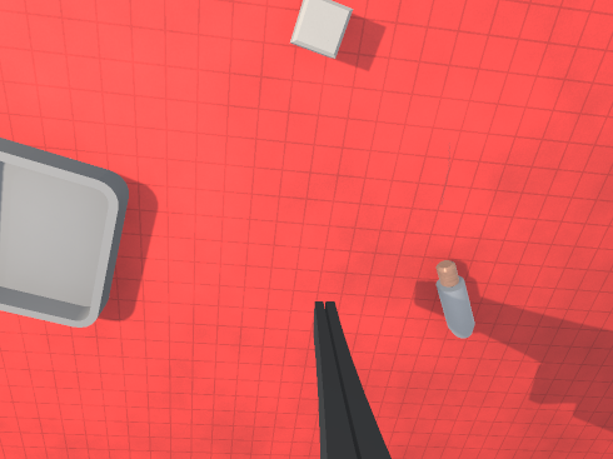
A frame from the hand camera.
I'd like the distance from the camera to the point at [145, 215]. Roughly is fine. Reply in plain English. That's 21 cm.
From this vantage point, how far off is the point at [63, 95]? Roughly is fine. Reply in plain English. 18 cm or so.
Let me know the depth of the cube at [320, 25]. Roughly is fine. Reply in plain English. It's 16 cm away.
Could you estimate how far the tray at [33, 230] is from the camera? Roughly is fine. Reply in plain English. Maybe 20 cm.
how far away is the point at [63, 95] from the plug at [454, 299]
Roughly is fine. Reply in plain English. The distance is about 23 cm.
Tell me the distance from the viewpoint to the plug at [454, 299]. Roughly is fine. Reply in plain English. Roughly 23 cm from the viewpoint.
